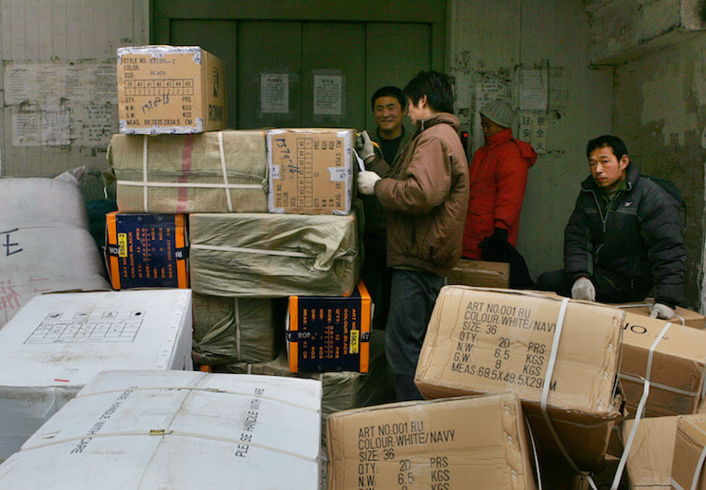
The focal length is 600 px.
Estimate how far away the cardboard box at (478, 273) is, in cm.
357.2
